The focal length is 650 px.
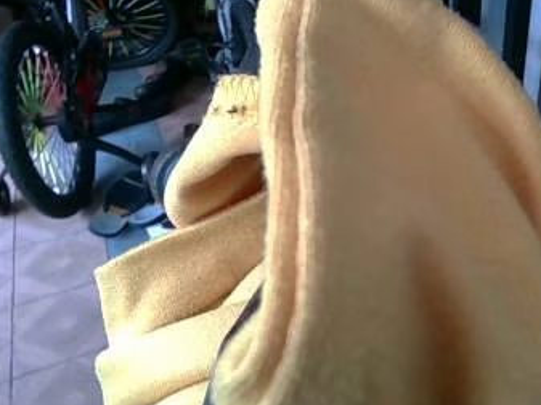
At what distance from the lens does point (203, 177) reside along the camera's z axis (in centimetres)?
10.4

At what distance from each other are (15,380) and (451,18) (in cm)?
123.7

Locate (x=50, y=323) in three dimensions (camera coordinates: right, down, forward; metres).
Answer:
(-0.391, 0.216, 1.267)

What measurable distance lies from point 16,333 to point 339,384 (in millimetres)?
1297

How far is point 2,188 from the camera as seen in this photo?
1523 mm

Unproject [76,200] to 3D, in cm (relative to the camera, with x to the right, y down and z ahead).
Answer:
(-40.7, -0.8, 146.6)

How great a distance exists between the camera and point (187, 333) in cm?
11.1

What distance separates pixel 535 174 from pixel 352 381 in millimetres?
27

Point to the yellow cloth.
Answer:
(392, 259)

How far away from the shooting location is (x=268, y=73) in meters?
0.064

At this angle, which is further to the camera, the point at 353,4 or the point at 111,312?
the point at 111,312

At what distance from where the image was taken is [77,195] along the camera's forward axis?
4.817ft

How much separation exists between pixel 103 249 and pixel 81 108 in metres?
0.325

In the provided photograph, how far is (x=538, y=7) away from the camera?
1075 millimetres

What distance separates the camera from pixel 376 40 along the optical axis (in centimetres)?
6.4

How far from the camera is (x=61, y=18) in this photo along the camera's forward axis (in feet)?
4.920
